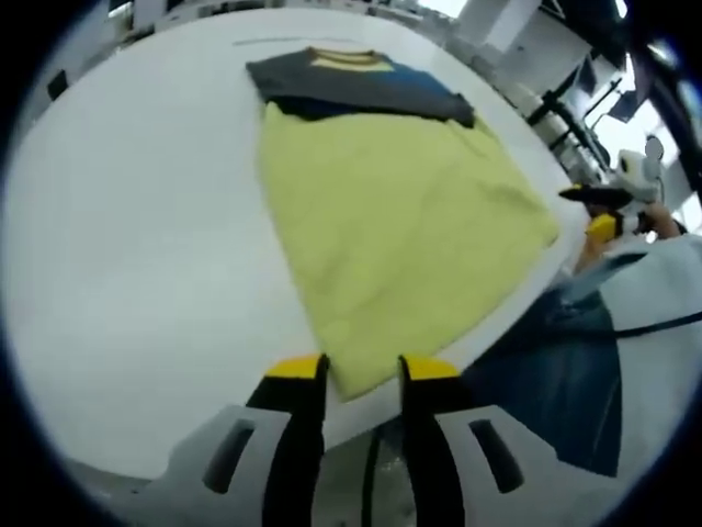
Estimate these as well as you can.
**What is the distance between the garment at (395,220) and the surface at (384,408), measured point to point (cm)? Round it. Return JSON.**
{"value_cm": 13}

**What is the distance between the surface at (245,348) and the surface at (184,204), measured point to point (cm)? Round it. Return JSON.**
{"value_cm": 11}

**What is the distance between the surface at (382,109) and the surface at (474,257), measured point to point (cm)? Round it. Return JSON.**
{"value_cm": 19}

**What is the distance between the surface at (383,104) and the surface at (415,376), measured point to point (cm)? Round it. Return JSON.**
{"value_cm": 27}

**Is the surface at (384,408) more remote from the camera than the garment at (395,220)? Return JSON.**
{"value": false}

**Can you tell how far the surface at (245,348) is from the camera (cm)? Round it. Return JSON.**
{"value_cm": 11}

